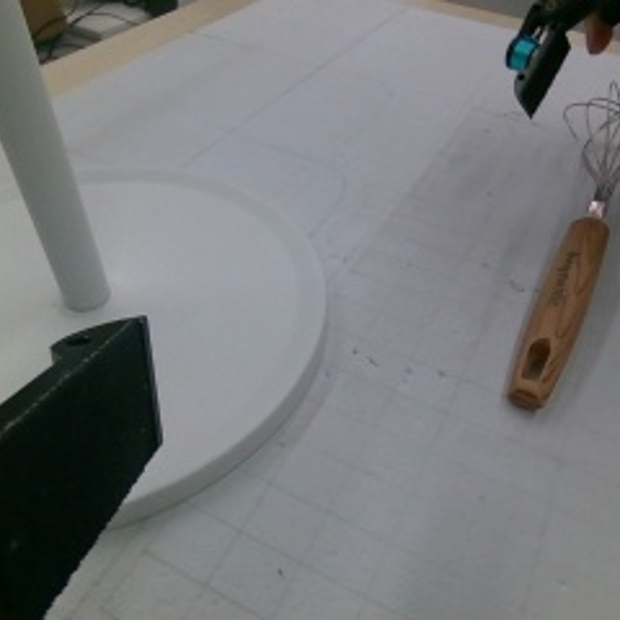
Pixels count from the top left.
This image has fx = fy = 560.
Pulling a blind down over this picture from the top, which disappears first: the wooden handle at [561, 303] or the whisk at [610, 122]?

the whisk

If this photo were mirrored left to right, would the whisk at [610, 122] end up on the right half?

no

